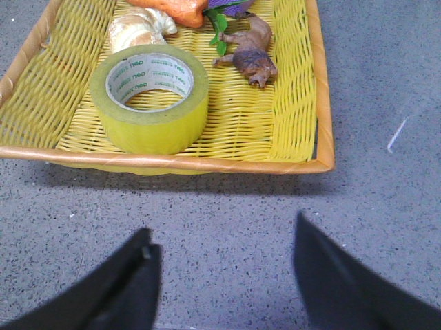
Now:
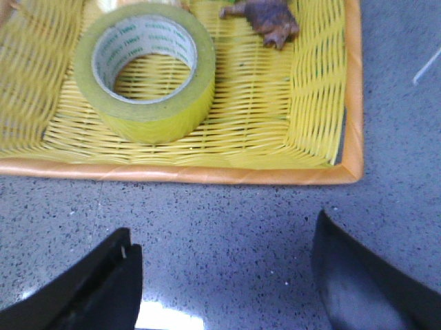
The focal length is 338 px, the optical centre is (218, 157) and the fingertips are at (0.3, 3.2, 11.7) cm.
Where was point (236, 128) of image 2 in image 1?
[225, 147]
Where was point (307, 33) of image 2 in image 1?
[284, 74]
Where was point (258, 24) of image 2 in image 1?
[243, 67]
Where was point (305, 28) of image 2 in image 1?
[283, 72]
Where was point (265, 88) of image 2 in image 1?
[251, 117]
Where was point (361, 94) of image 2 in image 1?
[329, 106]
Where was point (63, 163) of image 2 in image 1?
[73, 153]
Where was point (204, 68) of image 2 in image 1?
[199, 89]
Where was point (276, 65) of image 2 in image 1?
[260, 100]
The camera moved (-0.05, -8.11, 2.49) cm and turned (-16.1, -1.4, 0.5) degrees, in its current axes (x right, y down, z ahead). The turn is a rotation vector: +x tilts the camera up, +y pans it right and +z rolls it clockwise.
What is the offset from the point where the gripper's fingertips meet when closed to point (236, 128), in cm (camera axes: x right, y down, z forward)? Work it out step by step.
In image 1: (225, 147)
Lens distortion: small
Without the rotation = (225, 147) rotated by (16.1, 1.4, -0.5) degrees = (233, 48)
Disparity in y = 48 - 128 = -80 px
Pixels from centre = 48 - 157 = -109 px
Depth = (focal length · move down - pixels from centre · move ahead) / disparity = (338 · (-8.11) - (-109) · 2.49) / (-80) = (-2741.18 - (-271.41)) / (-80) = -2469.77 / (-80) = 30.9 cm
Right of the camera = (x - centre x) · depth / focal length = (236 - 218) · 30.9 / 338 = 1.6 cm
Down from the camera = (y - centre y) · depth / focal length = (128 - 157) · 30.9 / 338 = -2.7 cm
Offset = (right, down, depth) - fingertips = (1.6, -2.7, 30.9) - (0.3, 3.2, 11.7) = (1.3, -5.9, 19.2) cm
Would the fingertips close on that exact spot? no
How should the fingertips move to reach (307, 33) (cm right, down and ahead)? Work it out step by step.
In image 1: (284, 74)
Lens distortion: small
Without the rotation = (284, 74) rotated by (16.1, 1.4, -0.5) degrees = (300, -39)
Disparity in y = -39 - 33 = -72 px
Pixels from centre = -39 - 157 = -196 px
Depth = (focal length · move down - pixels from centre · move ahead) / disparity = (338 · (-8.11) - (-196) · 2.49) / (-72) = (-2741.18 - (-488.04)) / (-72) = -2253.14 / (-72) = 31.3 cm
Right of the camera = (x - centre x) · depth / focal length = (307 - 218) · 31.3 / 338 = 8.2 cm
Down from the camera = (y - centre y) · depth / focal length = (33 - 157) · 31.3 / 338 = -11.5 cm
Offset = (right, down, depth) - fingertips = (8.2, -11.5, 31.3) - (0.3, 3.2, 11.7) = (7.9, -14.7, 19.6) cm
Would the fingertips close on that exact spot? no
